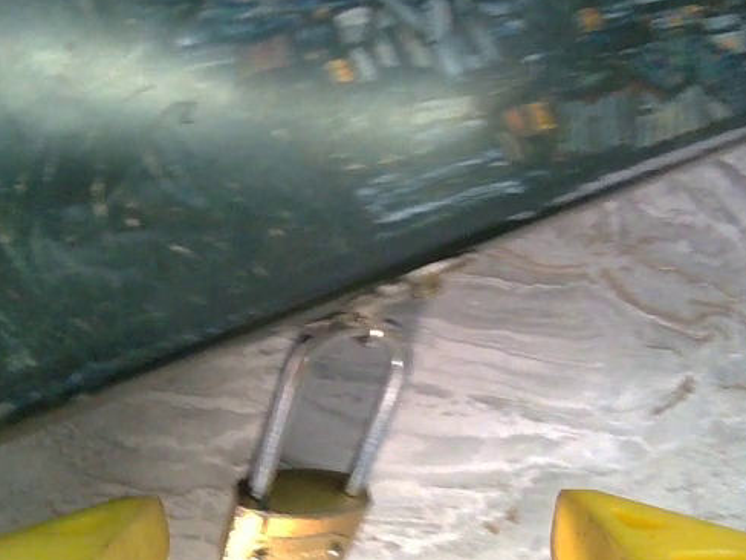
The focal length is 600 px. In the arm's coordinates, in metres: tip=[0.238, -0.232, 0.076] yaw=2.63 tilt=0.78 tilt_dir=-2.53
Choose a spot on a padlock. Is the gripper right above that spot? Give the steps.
Padlock: pixel (292, 527)
Where the gripper would land: (290, 507)
Error right in the image ≈ 0.001 m
Error up in the image ≈ -0.004 m
Image right, in the arm's axes = (cos(yaw), sin(yaw)) = (cos(2.63), sin(2.63)) = (-0.872, 0.490)
Image up, in the arm's axes = (-sin(yaw), cos(yaw)) = (-0.490, -0.872)
Move = error right * image right + error up * image up = 0.001 * (-0.872, 0.490) + (-0.004) * (-0.490, -0.872) = (0.001, 0.004) m
New position = tip + move = (0.238, -0.232) + (0.001, 0.004) = (0.239, -0.228) m
Length of the move = sqrt(0.001^2 + 0.004^2) = 0.004 m
Lined up (within 0.02 m)? 0.004 < 0.02, so yes
